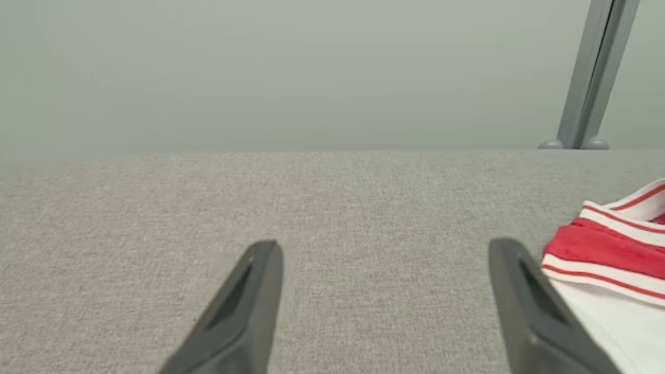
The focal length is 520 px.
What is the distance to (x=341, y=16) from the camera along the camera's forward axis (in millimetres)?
656

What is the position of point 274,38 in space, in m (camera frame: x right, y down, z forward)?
(-0.069, -0.183, 0.672)

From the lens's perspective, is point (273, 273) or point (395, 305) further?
point (395, 305)

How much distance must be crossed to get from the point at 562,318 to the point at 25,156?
0.823 m

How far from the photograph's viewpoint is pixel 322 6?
2.134ft

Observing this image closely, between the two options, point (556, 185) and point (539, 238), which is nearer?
point (539, 238)

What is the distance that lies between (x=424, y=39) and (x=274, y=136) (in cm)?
23.9

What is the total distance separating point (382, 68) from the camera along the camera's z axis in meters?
0.688

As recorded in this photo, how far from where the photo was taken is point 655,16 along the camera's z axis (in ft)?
2.128

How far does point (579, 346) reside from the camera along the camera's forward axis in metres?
0.071

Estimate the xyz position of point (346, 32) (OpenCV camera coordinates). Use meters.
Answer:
(0.020, -0.193, 0.665)

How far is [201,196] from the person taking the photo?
14.72 inches

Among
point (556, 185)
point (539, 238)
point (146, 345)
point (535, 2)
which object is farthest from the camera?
point (535, 2)

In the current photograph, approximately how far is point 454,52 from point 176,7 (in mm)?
345

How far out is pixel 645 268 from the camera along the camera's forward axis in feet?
0.817

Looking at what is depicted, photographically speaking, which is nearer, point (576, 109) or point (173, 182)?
point (173, 182)

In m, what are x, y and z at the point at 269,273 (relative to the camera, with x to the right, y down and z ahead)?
(-0.011, 0.016, 0.096)

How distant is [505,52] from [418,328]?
1.720 feet

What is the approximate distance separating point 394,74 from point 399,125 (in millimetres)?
74

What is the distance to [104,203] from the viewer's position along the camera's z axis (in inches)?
14.58

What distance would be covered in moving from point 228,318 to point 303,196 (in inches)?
11.06

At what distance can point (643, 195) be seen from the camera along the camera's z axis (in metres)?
0.316

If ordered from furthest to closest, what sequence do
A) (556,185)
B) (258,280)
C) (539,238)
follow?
(556,185) > (539,238) > (258,280)
